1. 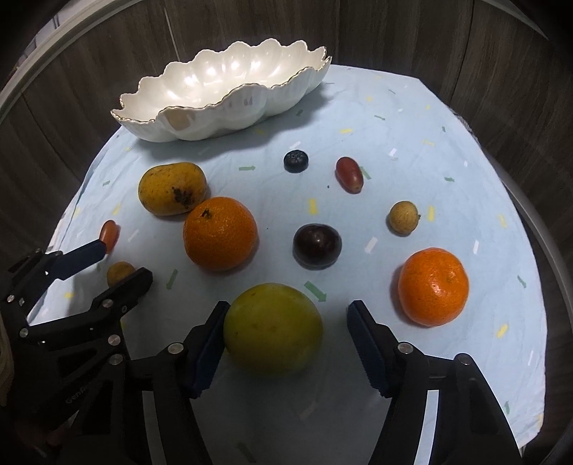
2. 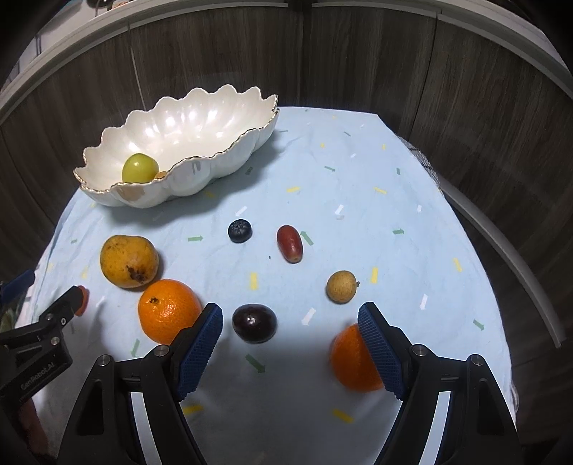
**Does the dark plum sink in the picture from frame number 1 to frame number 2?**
Yes.

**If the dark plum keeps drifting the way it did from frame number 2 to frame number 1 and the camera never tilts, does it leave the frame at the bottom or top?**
Top.

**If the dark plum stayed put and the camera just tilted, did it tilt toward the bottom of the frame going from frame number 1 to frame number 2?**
No.

